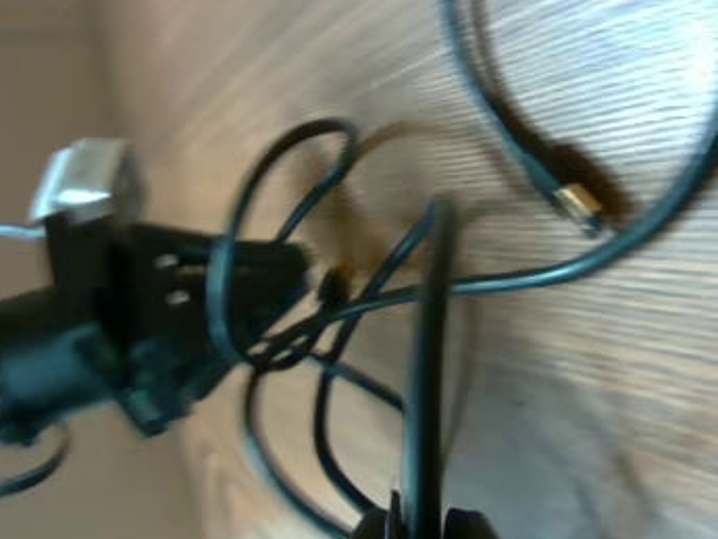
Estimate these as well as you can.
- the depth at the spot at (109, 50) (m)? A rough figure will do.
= 0.72
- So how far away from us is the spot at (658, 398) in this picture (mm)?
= 170
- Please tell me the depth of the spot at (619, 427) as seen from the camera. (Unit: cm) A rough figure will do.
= 18
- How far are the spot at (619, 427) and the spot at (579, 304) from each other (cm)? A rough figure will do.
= 4
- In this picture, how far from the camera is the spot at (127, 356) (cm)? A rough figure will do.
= 28
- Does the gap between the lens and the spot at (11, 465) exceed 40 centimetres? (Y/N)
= Y
